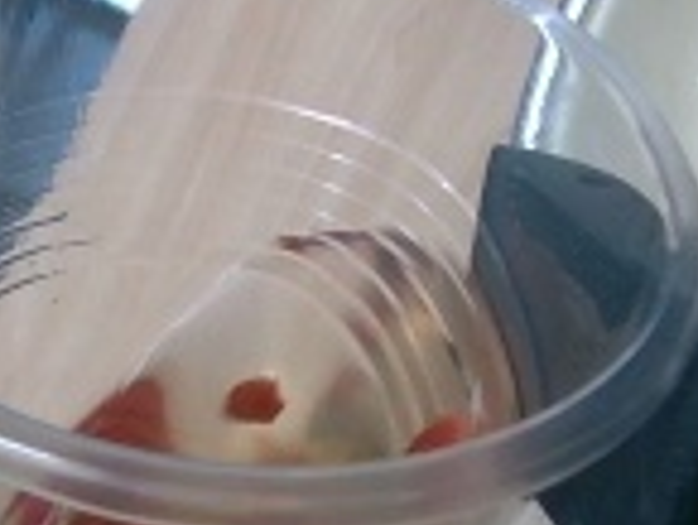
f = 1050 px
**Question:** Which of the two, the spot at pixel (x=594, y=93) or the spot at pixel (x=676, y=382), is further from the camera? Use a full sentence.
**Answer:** When the spot at pixel (x=594, y=93) and the spot at pixel (x=676, y=382) are compared by camera distance, the farther is the spot at pixel (x=594, y=93).

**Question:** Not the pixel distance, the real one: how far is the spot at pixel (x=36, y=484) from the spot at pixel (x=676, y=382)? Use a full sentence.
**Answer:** The distance of the spot at pixel (x=36, y=484) from the spot at pixel (x=676, y=382) is about 4.4 centimetres.

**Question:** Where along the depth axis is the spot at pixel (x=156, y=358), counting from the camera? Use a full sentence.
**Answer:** The range from the camera to the spot at pixel (x=156, y=358) is 14.7 centimetres.

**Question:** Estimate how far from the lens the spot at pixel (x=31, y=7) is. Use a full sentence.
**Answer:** The estimated depth of the spot at pixel (x=31, y=7) from the camera is 11.0 centimetres.

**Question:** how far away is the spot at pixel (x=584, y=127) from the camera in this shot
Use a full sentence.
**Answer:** Measured from the camera, the spot at pixel (x=584, y=127) is 10.0 centimetres away.

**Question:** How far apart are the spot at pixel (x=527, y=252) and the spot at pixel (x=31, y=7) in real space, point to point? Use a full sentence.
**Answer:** The estimated distance from the spot at pixel (x=31, y=7) to the spot at pixel (x=527, y=252) is 5.7 centimetres.

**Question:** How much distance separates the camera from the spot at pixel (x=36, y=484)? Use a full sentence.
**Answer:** The camera sees the spot at pixel (x=36, y=484) at a depth of 6.1 centimetres.

